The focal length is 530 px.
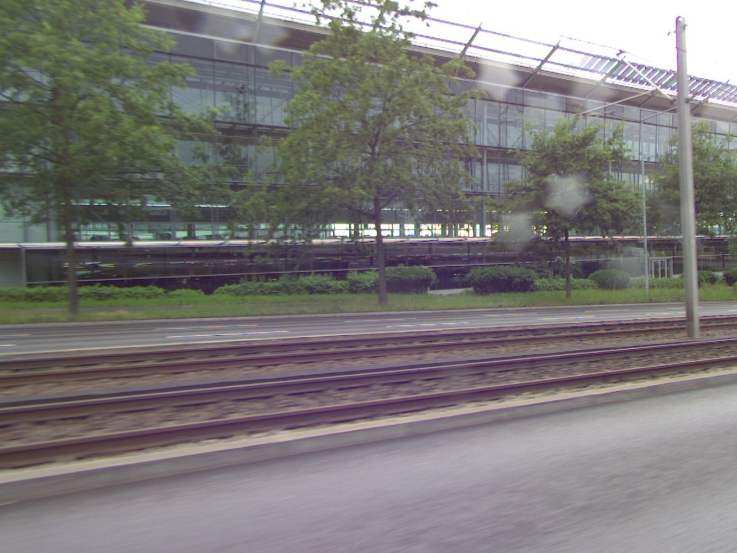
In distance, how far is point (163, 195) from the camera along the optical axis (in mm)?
20535

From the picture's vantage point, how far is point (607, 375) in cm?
736

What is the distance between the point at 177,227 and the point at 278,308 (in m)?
15.4

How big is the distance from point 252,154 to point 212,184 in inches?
162

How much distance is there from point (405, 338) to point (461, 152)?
14.6 m

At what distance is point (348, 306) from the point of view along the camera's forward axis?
905 inches

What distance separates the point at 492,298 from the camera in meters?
28.3

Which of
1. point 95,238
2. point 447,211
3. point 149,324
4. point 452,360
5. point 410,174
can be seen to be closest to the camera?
point 452,360

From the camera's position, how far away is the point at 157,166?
901 inches

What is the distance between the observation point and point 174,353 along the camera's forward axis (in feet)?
31.9

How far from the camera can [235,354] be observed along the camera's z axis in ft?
28.3

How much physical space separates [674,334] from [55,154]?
22167 millimetres

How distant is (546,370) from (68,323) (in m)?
15.6

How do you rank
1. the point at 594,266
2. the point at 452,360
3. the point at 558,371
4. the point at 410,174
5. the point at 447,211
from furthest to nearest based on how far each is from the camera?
the point at 594,266 → the point at 447,211 → the point at 410,174 → the point at 452,360 → the point at 558,371

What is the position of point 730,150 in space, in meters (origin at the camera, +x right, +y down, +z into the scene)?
(23.24, -7.76, 32.19)

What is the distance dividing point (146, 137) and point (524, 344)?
1431cm

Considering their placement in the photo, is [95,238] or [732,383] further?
[95,238]

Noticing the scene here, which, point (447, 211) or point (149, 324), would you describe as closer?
point (149, 324)

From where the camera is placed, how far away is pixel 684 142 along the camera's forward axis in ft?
39.8

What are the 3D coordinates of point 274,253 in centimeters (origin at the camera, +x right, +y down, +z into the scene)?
(-418, -100, 2459)

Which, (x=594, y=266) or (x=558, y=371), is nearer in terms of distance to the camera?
(x=558, y=371)

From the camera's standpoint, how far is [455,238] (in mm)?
42376

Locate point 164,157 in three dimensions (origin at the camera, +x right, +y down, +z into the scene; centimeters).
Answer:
(-758, -430, 2076)
